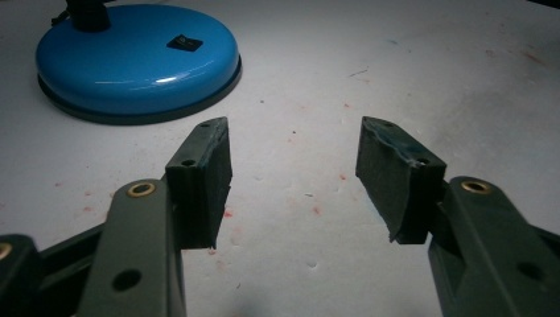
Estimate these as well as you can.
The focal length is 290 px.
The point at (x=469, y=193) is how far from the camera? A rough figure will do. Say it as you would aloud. sixty-nine millimetres
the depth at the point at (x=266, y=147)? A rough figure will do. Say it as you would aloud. one hundred eighty millimetres
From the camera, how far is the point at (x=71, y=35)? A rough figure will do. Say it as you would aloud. two hundred three millimetres
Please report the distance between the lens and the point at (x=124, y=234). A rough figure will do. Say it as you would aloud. sixty-one millimetres
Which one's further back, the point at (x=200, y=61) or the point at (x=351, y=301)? the point at (x=200, y=61)
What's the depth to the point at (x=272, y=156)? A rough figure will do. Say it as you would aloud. one hundred seventy-five millimetres
